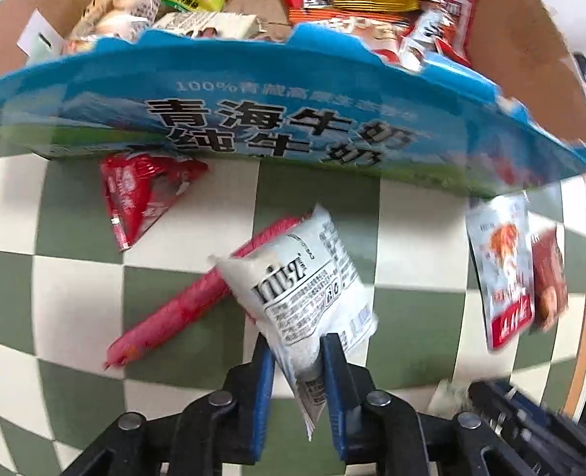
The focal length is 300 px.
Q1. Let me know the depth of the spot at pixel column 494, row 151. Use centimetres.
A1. ~11.0 cm.

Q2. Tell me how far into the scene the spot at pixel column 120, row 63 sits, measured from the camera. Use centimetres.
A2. ~6.6 cm.

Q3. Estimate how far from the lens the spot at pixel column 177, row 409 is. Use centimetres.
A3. ~15.7 cm.

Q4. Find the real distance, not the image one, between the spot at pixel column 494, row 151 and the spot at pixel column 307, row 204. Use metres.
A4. ~0.110 m.

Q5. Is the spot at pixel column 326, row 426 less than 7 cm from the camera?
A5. No.

